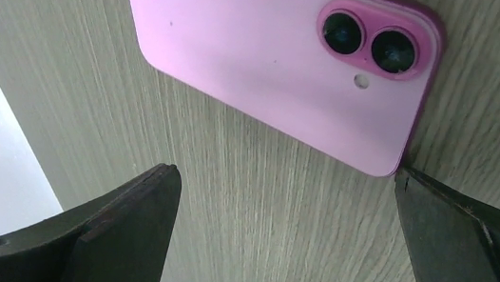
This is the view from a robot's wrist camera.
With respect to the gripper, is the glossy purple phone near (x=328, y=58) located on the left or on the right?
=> right
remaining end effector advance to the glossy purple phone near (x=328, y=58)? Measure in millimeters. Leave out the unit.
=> 23
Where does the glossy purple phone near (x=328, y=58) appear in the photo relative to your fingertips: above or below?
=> above
